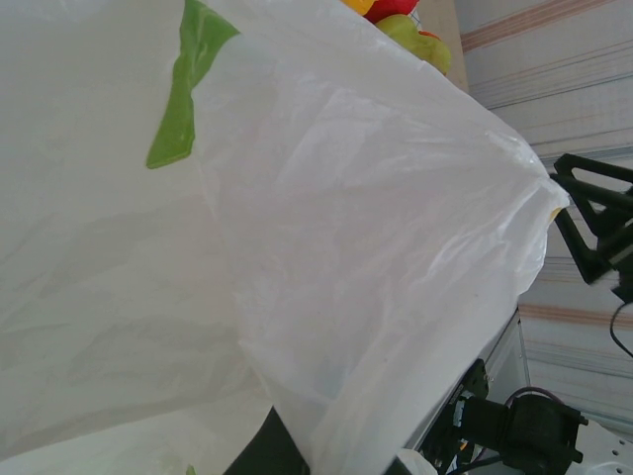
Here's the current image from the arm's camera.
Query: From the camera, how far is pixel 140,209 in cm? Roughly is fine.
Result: 25 centimetres
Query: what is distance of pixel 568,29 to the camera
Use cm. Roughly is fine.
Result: 56 centimetres
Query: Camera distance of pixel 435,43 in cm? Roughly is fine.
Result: 36 centimetres
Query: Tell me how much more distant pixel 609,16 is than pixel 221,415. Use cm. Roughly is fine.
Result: 24 centimetres
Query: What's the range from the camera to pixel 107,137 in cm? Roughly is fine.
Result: 23 centimetres
